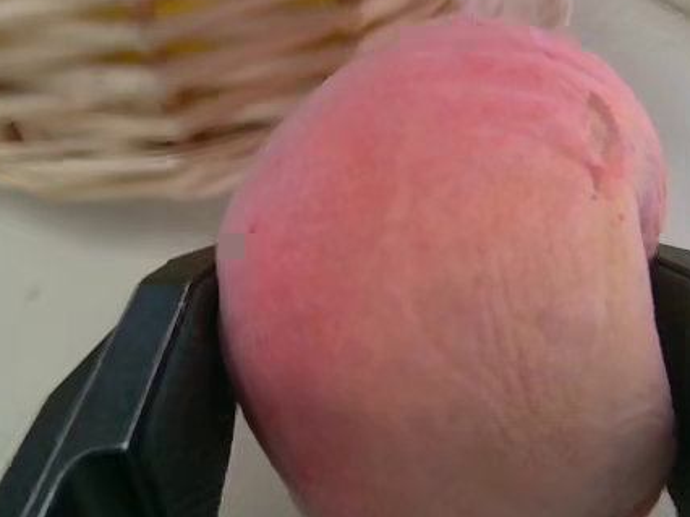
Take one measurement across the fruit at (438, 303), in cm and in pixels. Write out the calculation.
Actual size ≈ 4.7 cm
Edge pixels: (222, 310), (649, 298)
Size in the image = √((649 - 222)² + (310 - 298)²) = 427 px
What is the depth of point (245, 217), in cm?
7.4
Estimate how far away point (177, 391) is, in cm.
6.5
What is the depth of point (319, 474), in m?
0.069
